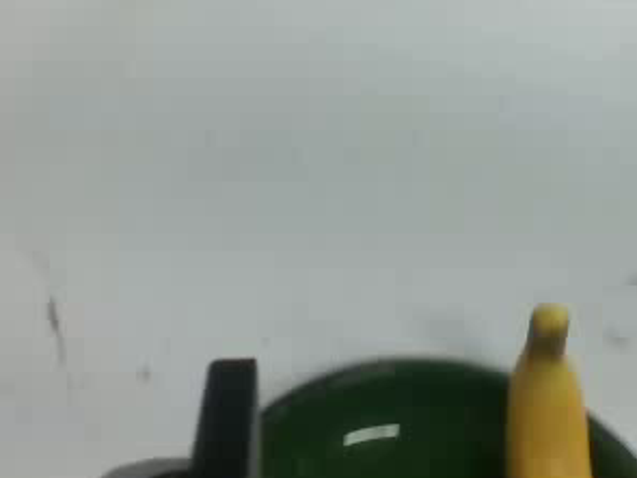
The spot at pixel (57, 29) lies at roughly 0.798 meters from the camera.
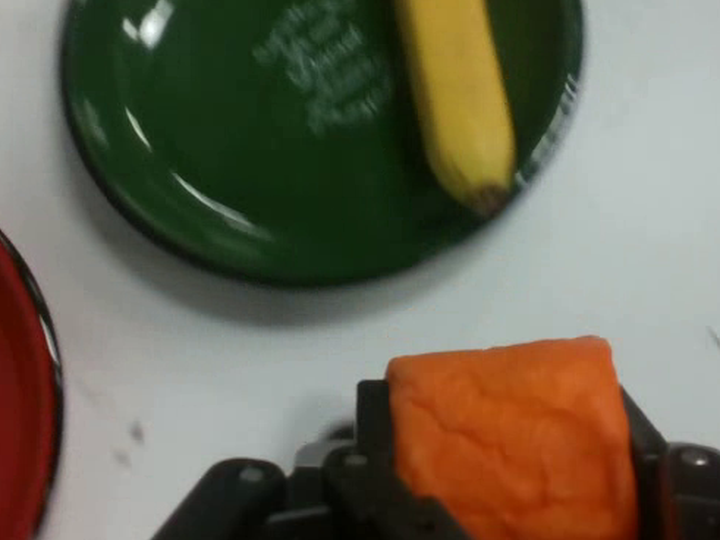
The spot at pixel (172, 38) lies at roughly 0.403 meters from the camera.
